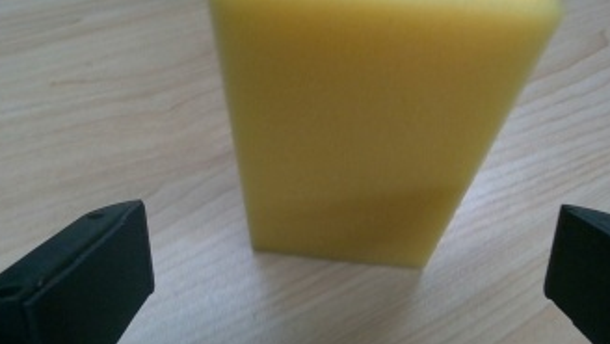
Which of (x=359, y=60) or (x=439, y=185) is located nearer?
(x=359, y=60)

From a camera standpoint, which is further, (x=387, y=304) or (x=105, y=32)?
(x=105, y=32)

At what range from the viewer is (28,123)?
8.01 inches

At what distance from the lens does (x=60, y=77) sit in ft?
0.740

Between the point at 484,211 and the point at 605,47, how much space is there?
0.544ft

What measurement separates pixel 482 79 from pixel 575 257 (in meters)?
0.042

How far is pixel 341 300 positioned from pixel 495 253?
6.8cm

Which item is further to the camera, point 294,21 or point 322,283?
point 322,283

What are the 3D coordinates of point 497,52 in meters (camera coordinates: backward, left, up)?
(-0.082, -0.039, 0.024)

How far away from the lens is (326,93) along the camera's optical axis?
0.314ft

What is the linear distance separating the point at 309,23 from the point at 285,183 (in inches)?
2.14

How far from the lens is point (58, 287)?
0.200 ft

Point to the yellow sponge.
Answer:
[384, 108]

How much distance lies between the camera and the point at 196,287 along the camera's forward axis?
0.153 metres

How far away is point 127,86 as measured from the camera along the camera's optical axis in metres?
0.222

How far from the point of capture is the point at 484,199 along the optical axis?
18.1cm

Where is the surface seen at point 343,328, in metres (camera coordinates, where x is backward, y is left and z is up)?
(-0.144, -0.014, -0.057)

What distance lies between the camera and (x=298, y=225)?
5.65 inches
